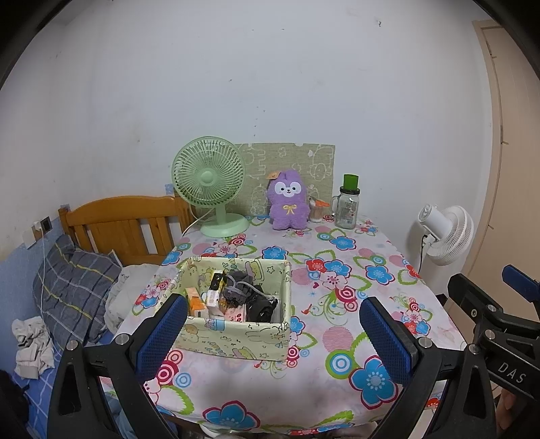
camera to the purple plush @ x=289, y=199 distance pls
Options: 68.8 centimeters | 48.1 centimeters
-> 68.8 centimeters
camera to the spot at x=174, y=256 distance pls
Options: 37.4 centimeters | 57.0 centimeters
-> 57.0 centimeters
camera to the fabric box @ x=236, y=334 distance pls
Options: 36.9 centimeters | 25.4 centimeters
-> 25.4 centimeters
camera to the spot at x=370, y=69 distance pls
Options: 109.8 centimeters | 77.9 centimeters | 39.2 centimeters | 55.2 centimeters
-> 55.2 centimeters
camera to the spot at x=426, y=99 distance pls
Options: 57.9 centimeters | 7.6 centimeters | 29.5 centimeters | 15.0 centimeters
-> 57.9 centimeters
